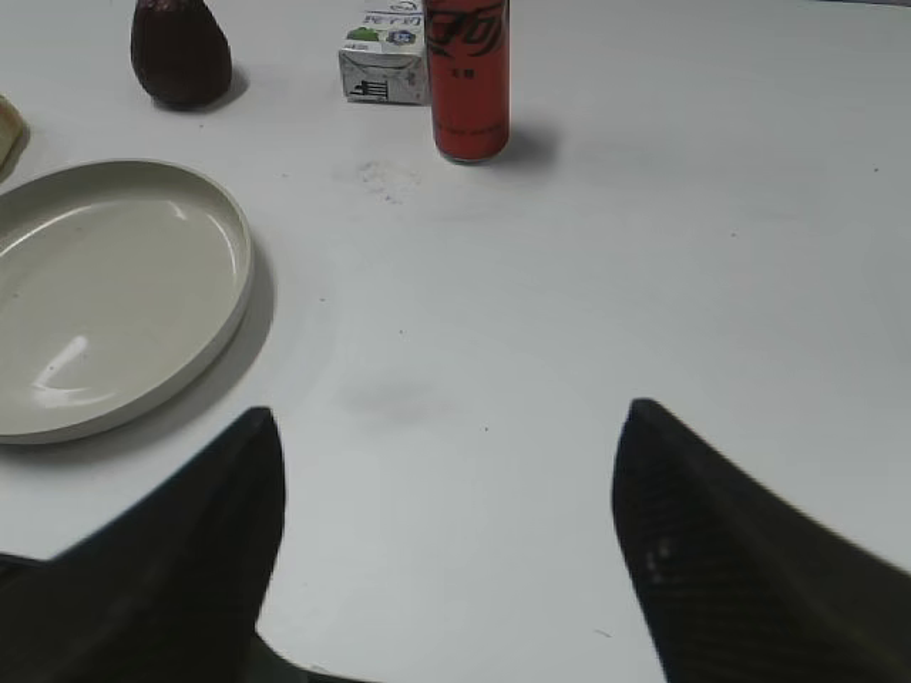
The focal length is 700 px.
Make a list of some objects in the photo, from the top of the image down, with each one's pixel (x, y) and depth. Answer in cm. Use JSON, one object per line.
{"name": "red soda can", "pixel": [467, 40], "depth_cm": 42.9}
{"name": "dark avocado", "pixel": [181, 56], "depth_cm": 52.4}
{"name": "white green carton", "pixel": [382, 57], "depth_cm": 52.3}
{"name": "beige object", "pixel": [12, 125], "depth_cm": 53.0}
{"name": "white plate", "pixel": [121, 282], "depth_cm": 44.1}

